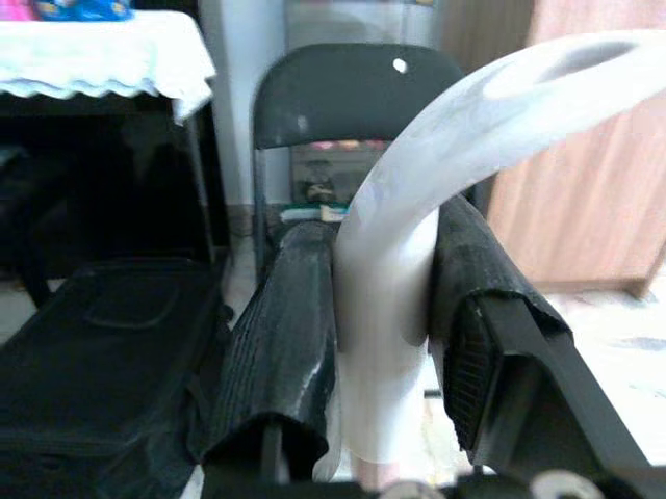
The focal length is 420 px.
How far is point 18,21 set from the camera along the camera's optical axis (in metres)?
0.730

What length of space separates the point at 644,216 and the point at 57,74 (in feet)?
4.436

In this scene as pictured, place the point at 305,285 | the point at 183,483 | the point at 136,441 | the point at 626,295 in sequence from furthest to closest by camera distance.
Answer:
the point at 626,295 > the point at 183,483 > the point at 136,441 > the point at 305,285

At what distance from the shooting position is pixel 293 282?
63 millimetres

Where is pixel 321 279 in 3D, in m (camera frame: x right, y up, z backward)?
(-0.002, -0.005, -0.063)

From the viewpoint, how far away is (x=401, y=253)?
0.221 feet

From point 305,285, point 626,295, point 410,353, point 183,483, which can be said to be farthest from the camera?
point 626,295

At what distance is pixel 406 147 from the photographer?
0.063 meters

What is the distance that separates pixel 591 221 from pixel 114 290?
3.865ft

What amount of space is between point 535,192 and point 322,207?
1.789 ft

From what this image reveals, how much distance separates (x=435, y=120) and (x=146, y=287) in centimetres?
98.5

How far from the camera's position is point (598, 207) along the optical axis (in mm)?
1049

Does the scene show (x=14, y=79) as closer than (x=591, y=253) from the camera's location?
Yes

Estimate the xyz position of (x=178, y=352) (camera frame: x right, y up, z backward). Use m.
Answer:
(-0.295, -0.202, -0.791)

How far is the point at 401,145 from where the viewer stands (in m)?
0.064

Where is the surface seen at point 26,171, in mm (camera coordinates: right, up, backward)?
(-647, 161, -872)

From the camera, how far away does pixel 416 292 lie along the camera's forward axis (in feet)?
0.243

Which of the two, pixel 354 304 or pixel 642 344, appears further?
pixel 642 344

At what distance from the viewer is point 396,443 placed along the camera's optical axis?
10.4 cm

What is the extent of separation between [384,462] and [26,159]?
3.486ft

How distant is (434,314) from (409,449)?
0.055 meters

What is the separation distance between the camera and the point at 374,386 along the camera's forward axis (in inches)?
3.51

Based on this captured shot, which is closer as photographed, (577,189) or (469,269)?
(469,269)
